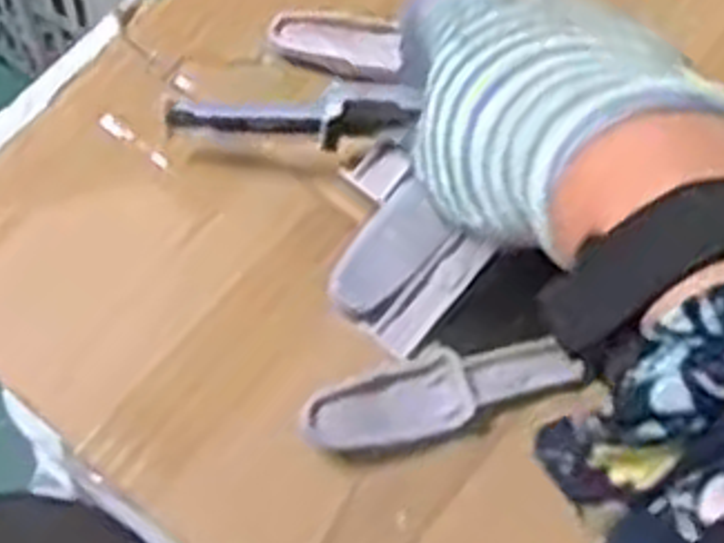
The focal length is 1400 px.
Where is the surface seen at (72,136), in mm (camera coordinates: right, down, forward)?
(-101, -47, 477)

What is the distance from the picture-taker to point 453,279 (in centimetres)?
46.2

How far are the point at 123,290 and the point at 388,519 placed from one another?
0.378ft

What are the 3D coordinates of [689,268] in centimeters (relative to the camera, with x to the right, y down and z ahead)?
(7.1, -0.1, 31.4)

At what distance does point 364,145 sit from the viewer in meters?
0.475

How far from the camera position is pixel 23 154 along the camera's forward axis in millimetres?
476

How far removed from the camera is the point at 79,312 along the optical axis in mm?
465

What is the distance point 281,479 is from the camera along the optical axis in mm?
433

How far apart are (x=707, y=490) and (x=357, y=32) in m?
0.268

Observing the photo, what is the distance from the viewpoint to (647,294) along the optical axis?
1.042 feet

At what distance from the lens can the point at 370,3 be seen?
522 millimetres

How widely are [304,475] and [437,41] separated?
13.8 cm

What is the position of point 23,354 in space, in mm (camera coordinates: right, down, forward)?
(-112, 27, 460)

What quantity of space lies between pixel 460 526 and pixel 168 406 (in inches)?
3.79

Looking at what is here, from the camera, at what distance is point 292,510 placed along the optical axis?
1.417 ft

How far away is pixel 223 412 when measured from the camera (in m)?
0.436
